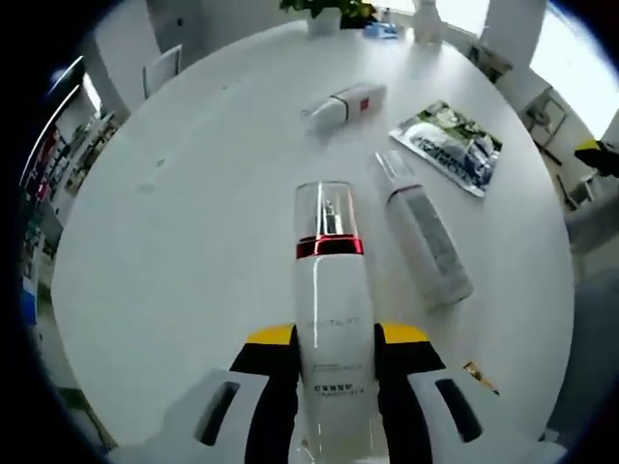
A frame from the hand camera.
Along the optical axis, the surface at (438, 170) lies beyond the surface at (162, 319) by 52 mm.
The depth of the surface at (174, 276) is 136 mm.
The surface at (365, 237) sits 147 mm from the camera.
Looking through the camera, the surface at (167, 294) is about 130 mm away.
